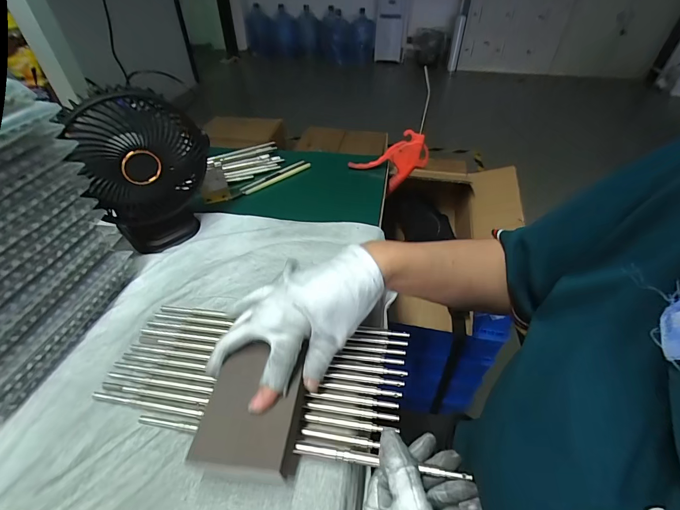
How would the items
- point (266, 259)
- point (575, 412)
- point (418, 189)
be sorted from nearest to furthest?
point (575, 412) → point (266, 259) → point (418, 189)

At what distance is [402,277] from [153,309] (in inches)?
10.67

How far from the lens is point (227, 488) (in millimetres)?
251

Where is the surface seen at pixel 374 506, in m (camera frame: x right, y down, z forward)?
(0.023, 0.171, 0.233)

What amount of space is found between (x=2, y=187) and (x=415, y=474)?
0.369 metres

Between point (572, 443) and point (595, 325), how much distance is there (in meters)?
0.065

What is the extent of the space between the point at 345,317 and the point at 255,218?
264 mm

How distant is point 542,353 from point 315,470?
0.182m

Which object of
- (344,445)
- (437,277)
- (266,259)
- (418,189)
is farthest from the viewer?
(418,189)

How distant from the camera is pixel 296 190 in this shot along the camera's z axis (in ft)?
1.928

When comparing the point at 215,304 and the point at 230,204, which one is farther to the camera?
the point at 230,204

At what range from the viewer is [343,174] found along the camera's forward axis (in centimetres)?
58.4

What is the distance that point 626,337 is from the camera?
0.178 m

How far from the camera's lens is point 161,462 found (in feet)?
0.873

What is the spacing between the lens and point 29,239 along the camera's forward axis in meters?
0.289

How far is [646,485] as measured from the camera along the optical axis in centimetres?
15.2

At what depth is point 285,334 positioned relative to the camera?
26.3cm

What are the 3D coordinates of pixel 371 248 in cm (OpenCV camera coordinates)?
(2.7, -0.6, 29.7)

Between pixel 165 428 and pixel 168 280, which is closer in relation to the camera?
pixel 165 428

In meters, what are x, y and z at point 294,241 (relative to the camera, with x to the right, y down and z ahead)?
(-0.059, -0.018, 0.446)

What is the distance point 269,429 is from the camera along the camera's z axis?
248 millimetres

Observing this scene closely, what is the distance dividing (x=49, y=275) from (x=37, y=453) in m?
0.147

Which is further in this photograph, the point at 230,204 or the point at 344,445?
the point at 230,204
